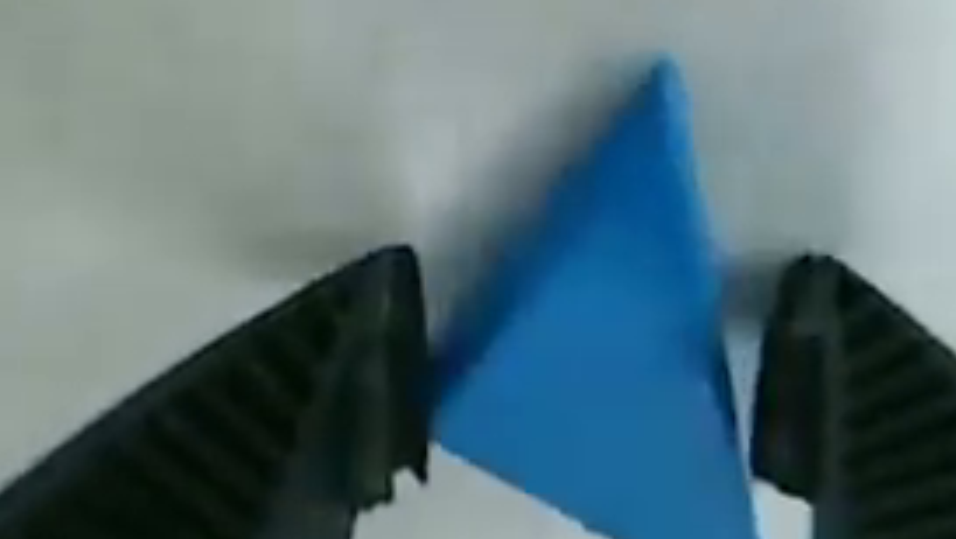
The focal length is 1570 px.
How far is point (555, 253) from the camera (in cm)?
11.8
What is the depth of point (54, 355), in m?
0.133
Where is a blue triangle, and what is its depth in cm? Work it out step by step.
Position in the image: (614, 432)
Endpoints: (434, 381), (721, 336)
Size in pixels = √((721 − 434)² + (381 − 336)²) = 291 px
True size ≈ 2.3 cm
Depth = focal length × true size ÷ size in pixels = 1570 × 2.3 ÷ 291 = 12.4 cm
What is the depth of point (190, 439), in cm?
10.2
